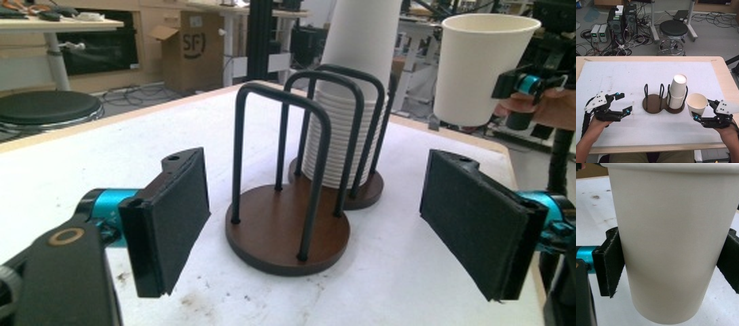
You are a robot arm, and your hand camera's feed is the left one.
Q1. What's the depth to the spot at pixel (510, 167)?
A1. around 17.3 inches

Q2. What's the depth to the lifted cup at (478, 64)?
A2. around 10.0 inches

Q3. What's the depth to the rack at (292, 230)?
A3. around 9.7 inches

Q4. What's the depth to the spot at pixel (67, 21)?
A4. around 50.4 inches

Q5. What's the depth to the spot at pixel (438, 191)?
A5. around 3.8 inches

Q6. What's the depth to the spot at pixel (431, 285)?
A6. around 8.8 inches

